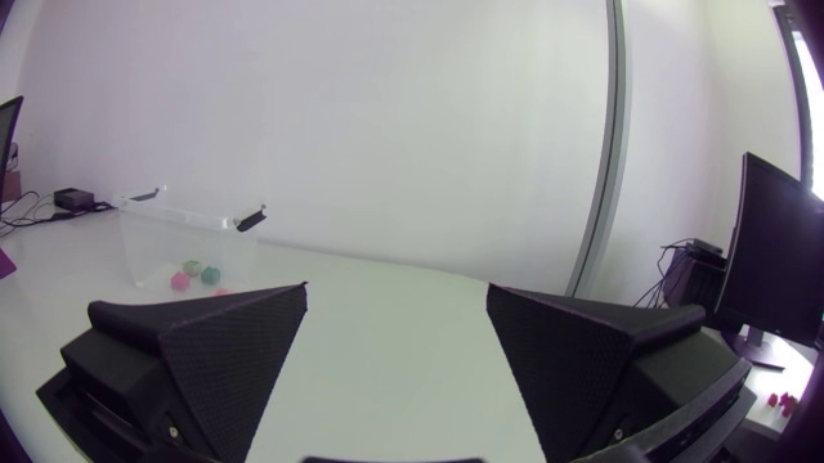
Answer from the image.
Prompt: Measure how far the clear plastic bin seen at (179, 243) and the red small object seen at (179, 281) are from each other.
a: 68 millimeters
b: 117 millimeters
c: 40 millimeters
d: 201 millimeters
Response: b

